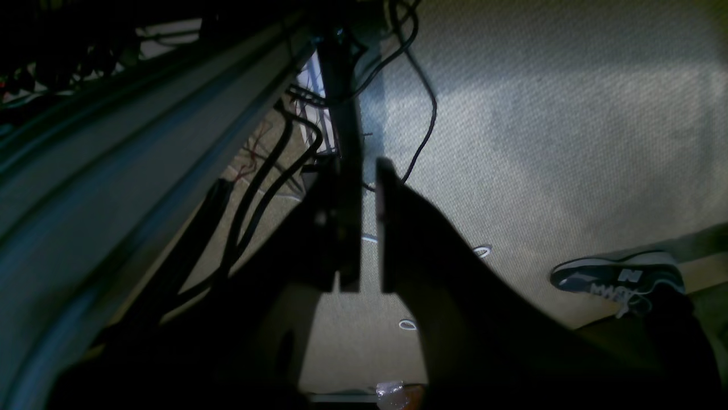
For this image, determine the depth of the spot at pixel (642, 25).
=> Looks like 17.7 cm.
